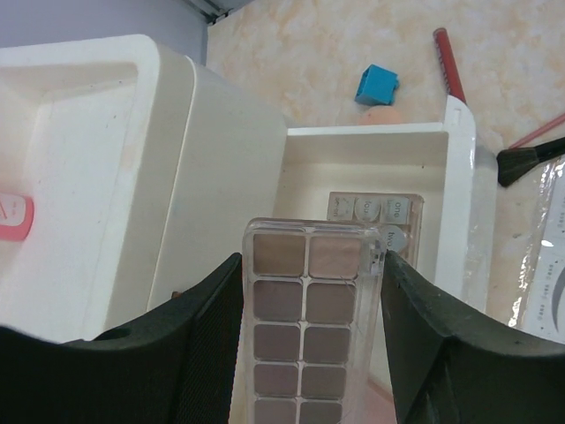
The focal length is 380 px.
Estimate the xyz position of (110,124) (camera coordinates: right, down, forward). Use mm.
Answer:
(-97, -50, 226)

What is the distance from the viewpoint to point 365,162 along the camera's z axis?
282 mm

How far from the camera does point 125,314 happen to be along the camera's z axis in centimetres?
18.6

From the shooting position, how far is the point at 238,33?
0.568 m

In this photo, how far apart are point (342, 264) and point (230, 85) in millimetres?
134

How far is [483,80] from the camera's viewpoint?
0.326 metres

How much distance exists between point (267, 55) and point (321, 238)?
1.437 ft

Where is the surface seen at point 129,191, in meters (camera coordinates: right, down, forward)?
(-0.071, -0.010, 0.184)

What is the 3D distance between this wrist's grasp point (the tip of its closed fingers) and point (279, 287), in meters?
0.017

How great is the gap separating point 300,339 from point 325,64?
0.380 m

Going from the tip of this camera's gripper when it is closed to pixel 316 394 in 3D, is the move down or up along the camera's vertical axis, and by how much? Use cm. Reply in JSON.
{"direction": "down", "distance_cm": 5.5}

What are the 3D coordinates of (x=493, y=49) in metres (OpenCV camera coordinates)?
(0.189, -0.145, 0.324)

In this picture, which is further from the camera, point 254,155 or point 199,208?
point 254,155

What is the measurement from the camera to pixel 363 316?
146 mm

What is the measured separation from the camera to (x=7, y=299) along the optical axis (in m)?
0.279

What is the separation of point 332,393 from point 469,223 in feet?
0.333

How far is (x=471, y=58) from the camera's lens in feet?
1.101

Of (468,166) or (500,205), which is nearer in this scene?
(468,166)

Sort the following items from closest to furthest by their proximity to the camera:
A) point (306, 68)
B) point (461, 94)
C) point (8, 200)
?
point (8, 200) → point (461, 94) → point (306, 68)

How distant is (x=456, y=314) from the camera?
82mm

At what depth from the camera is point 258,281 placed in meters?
0.146

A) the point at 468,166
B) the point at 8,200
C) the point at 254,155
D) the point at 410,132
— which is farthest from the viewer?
the point at 8,200

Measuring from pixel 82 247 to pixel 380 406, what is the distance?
206mm

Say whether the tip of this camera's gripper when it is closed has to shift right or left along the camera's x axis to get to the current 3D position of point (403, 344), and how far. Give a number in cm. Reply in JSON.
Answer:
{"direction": "right", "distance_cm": 2.2}

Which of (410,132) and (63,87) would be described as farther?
(63,87)

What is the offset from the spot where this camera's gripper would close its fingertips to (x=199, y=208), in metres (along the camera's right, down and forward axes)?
(-0.057, -0.021, 0.061)

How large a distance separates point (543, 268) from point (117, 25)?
22.84 inches
